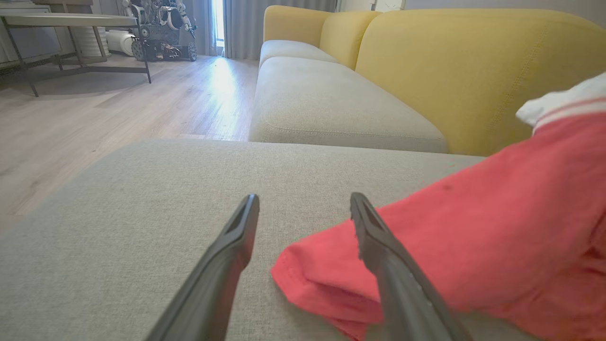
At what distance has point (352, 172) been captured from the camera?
0.342 m

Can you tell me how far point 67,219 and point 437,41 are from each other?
1044mm

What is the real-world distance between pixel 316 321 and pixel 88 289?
0.587 ft

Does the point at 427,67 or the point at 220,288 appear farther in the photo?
the point at 427,67

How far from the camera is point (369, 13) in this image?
1455 mm

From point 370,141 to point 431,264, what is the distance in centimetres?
49.5

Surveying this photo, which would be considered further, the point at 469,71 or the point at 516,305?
the point at 469,71

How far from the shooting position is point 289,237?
0.227m

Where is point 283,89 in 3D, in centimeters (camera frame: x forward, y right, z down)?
(76.9, -6.6, -30.6)

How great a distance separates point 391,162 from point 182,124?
1266 millimetres

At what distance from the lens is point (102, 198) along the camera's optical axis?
25.7cm

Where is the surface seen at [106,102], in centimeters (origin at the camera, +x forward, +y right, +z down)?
(143.3, -126.3, -50.8)

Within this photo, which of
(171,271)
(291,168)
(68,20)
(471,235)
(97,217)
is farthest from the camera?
(68,20)

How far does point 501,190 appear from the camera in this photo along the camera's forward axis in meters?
0.171

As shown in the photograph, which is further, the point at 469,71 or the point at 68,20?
the point at 68,20

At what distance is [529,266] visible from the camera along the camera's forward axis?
14.1 cm

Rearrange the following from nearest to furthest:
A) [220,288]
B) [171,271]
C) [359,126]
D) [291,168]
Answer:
[220,288]
[171,271]
[291,168]
[359,126]

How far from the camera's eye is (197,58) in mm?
2968

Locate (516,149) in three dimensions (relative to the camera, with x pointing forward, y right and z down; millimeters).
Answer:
(195, 186, -27)

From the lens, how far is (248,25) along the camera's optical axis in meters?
3.117

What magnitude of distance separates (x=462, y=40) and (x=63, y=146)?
5.284ft

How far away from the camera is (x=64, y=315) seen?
0.154 metres

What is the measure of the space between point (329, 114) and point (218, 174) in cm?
40.8
